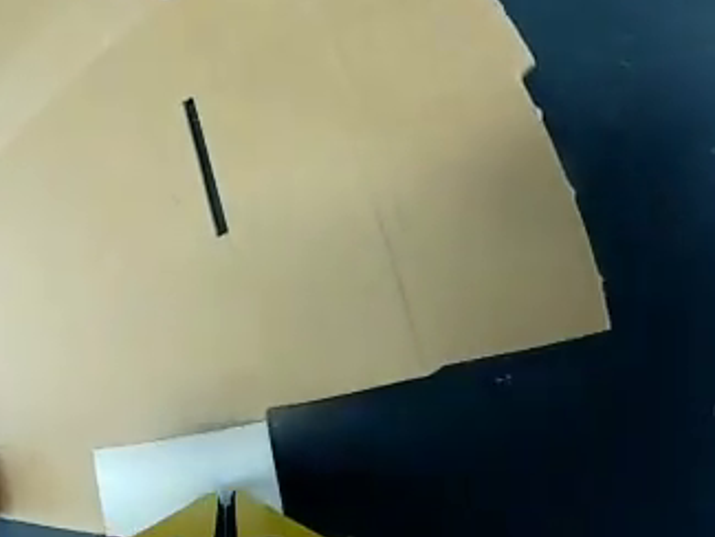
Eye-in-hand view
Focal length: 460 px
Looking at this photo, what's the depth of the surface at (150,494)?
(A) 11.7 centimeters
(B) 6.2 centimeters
(A)
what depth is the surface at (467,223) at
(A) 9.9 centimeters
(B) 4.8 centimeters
(A)
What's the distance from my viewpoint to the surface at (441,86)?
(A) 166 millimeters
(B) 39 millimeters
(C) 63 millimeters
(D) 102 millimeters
(D)
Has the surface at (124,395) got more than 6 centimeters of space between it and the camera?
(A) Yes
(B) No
(A)
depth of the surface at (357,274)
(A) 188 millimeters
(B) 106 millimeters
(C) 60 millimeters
(B)
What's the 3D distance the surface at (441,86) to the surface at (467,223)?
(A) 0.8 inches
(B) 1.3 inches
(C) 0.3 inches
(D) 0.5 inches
(B)
